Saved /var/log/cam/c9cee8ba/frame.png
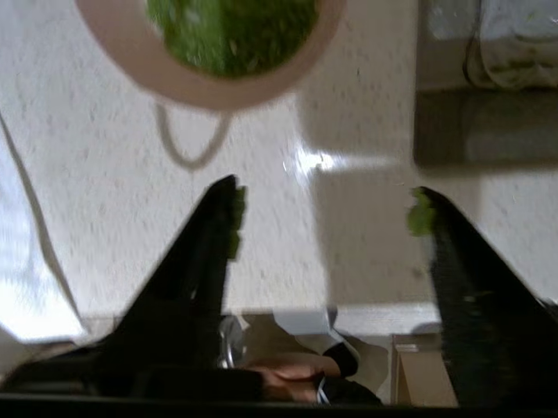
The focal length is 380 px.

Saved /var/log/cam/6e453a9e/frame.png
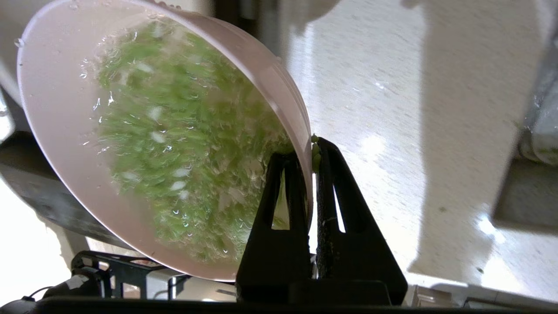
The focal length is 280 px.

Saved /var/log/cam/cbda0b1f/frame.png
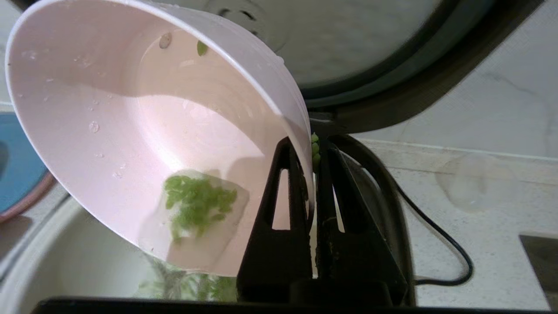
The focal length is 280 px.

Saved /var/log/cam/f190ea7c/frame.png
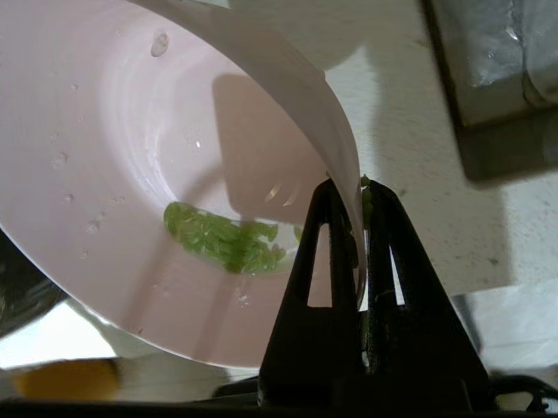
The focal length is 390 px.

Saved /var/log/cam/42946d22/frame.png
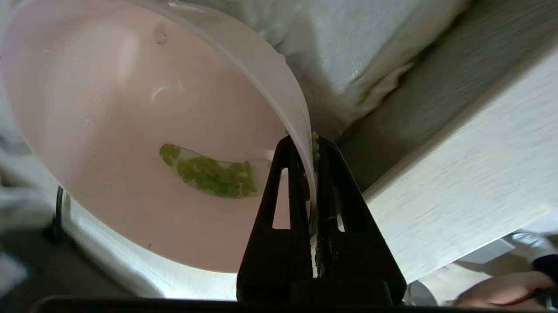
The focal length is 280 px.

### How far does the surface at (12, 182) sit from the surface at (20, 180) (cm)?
Approximately 2.5 centimetres

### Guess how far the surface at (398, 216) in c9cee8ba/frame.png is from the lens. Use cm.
Approximately 22.8 centimetres

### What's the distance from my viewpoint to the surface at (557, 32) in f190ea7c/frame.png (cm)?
Approximately 28.1 centimetres

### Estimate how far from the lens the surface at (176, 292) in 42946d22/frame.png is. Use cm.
Approximately 43.8 centimetres

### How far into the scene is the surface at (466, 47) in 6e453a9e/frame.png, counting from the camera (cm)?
Approximately 28.4 centimetres

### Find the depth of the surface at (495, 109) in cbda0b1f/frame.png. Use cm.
Approximately 34.4 centimetres

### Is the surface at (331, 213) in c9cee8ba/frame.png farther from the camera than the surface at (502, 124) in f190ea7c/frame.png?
No

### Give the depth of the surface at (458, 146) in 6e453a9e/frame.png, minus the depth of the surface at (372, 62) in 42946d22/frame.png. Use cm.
-6.1 centimetres

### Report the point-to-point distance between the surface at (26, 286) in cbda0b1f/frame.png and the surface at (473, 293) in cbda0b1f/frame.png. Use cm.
Approximately 41.5 centimetres

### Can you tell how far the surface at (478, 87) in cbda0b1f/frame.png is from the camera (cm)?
Approximately 32.5 centimetres

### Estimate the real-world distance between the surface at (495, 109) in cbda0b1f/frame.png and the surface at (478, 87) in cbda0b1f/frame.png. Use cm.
Approximately 4.5 centimetres

